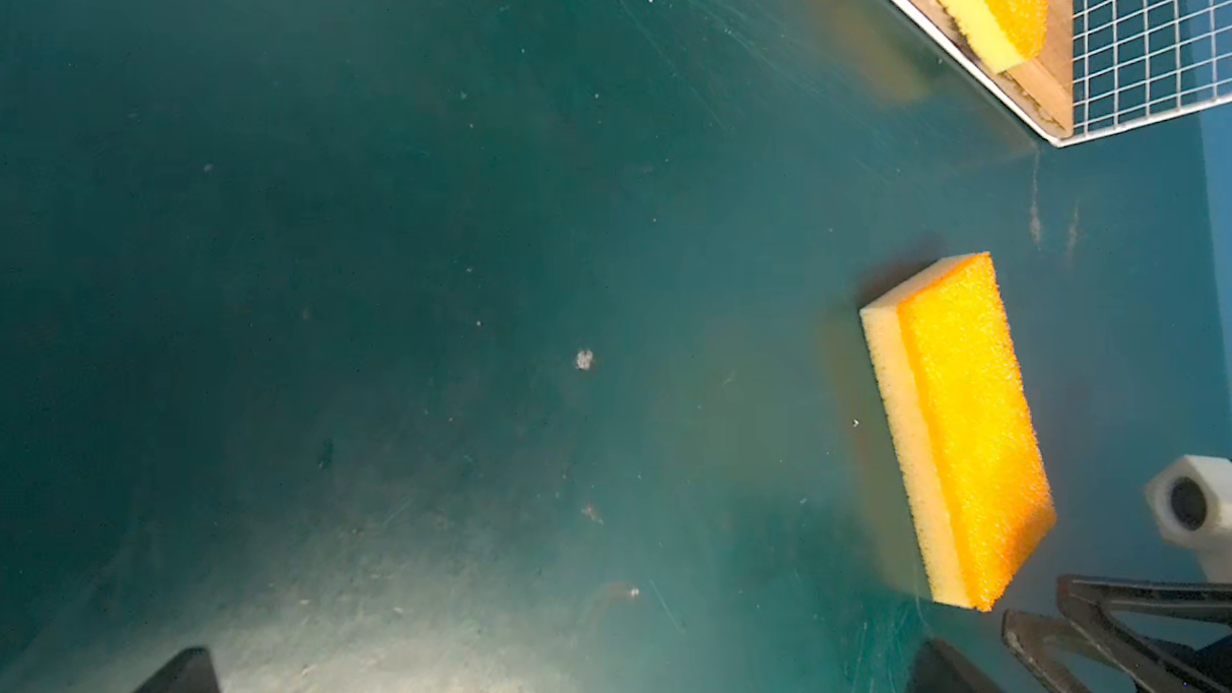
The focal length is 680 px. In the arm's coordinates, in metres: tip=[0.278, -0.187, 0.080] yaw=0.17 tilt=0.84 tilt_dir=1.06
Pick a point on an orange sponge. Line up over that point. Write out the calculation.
Orange sponge: pixel (932, 325)
Spot straight below the gripper: (388, 533)
Offset right in the picture ≈ 0.198 m
Offset up in the picture ≈ 0.046 m
Picture right, in the arm's axes = (cos(yaw), sin(yaw)) = (cos(0.17), sin(0.17)) = (0.986, 0.169)
Picture up, in the arm's axes = (-sin(yaw), cos(yaw)) = (-0.169, 0.986)
Move = offset right × picture right + offset up × picture up = 0.198 × (0.986, 0.169) + 0.046 × (-0.169, 0.986) = (0.187, 0.079) m
New position = tip + move = (0.278, -0.187) + (0.187, 0.079) = (0.465, -0.108) m
Length of the move = √(0.187² + 0.079²) = 0.203 m
Lined up to begin with (within 0.02 m)? 0.203 ≥ 0.02, so no
